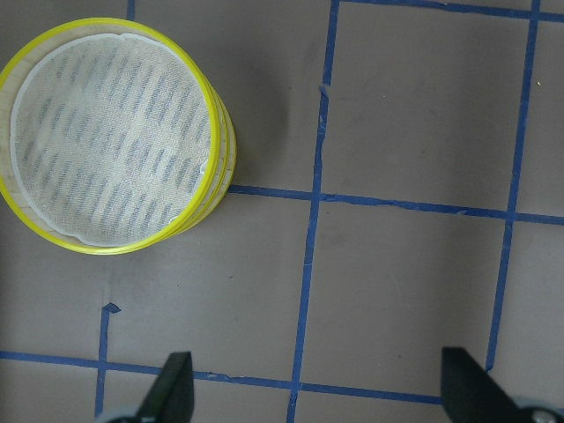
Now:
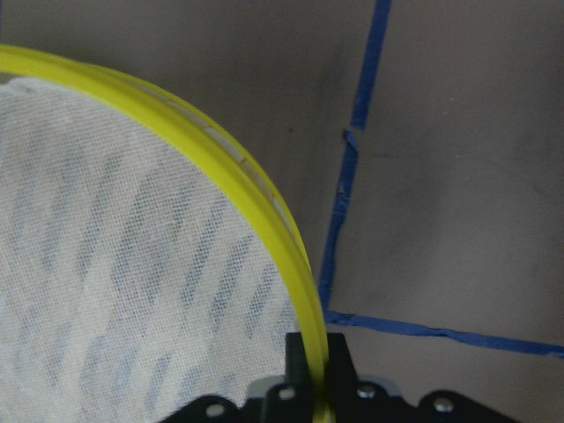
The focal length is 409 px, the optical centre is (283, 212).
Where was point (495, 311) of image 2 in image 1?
[420, 186]
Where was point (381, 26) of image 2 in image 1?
[334, 31]
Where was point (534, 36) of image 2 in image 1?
[417, 29]
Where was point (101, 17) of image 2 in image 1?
[186, 37]
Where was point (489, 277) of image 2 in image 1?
[413, 165]
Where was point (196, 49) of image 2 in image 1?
[237, 50]
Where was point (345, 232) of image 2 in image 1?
[325, 144]
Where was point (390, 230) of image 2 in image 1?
[351, 141]
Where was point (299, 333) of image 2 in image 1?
moved
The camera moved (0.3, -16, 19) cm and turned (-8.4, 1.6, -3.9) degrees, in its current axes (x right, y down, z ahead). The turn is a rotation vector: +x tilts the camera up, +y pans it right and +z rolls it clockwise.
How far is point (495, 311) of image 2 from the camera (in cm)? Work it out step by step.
Same point in image 1: (420, 186)
Lens distortion: small
Without the rotation = (420, 186) rotated by (8.4, -1.6, 3.9) degrees = (413, 135)
Parallax in y = 135 − 311 = -176 px
Pixels from centre = 135 − 212 = -77 px
Depth = (focal length × move down − pixels from centre × move ahead) / parallax = (409 × (-16) − (-77) × 19) / (-176) = (-6544 − (-1463)) / (-176) = -5081 / (-176) = 28.9 cm
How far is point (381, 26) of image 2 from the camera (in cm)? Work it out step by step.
Same point in image 1: (334, 31)
Lens distortion: small
Without the rotation = (334, 31) rotated by (8.4, -1.6, 3.9) degrees = (341, -41)
Parallax in y = -41 − 26 = -67 px
Pixels from centre = -41 − 212 = -253 px
Depth = (focal length × move down − pixels from centre × move ahead) / parallax = (409 × (-16) − (-253) × 19) / (-67) = (-6544 − (-4807)) / (-67) = -1737 / (-67) = 25.9 cm
